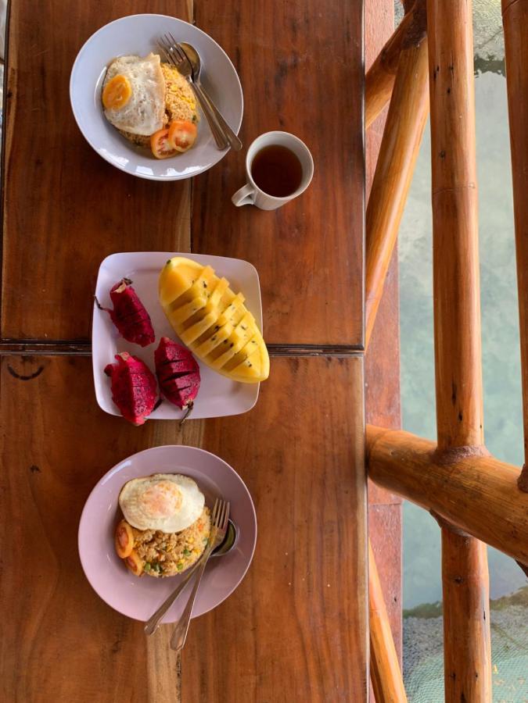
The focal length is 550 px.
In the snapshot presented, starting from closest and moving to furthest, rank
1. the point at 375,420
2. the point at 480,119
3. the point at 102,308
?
1. the point at 102,308
2. the point at 375,420
3. the point at 480,119

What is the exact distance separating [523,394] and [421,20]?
0.62 m

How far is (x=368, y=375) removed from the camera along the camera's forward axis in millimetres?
1391

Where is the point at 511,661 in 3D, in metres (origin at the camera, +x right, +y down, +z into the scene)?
(0.78, 0.98, 1.71)

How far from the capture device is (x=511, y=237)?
1.91m

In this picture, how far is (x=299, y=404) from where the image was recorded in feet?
2.80

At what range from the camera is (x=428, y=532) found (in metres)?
1.83

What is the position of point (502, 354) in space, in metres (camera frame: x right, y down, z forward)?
(0.84, 0.01, 1.92)

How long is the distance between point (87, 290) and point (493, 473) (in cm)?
62

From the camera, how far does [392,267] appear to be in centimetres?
144

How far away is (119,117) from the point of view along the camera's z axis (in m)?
0.75

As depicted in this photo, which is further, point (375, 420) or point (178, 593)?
point (375, 420)

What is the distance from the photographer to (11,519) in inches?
30.7

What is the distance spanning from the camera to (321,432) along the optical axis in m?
0.86

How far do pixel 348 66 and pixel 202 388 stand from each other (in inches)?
22.8

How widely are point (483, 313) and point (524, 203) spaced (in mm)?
1355

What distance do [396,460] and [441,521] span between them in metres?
0.11

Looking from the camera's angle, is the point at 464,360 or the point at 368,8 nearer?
the point at 464,360

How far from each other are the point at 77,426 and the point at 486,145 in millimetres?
1735

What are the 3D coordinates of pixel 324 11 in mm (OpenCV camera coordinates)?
(98, -557, 893)

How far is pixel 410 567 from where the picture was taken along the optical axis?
1820 mm

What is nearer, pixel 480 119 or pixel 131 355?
pixel 131 355

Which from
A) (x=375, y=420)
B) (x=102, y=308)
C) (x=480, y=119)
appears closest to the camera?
(x=102, y=308)
